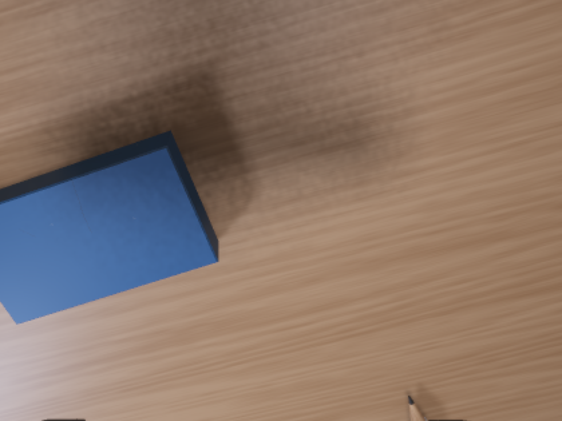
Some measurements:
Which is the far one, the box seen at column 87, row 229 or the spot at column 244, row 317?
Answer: the spot at column 244, row 317
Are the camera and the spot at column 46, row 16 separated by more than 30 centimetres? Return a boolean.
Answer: false
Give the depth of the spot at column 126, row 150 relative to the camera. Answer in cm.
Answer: approx. 23.1 centimetres
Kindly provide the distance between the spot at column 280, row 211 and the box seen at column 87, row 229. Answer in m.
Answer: approx. 0.092 metres
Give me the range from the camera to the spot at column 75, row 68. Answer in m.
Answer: approx. 0.220 metres
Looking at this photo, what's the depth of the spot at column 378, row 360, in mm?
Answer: approx. 317 millimetres
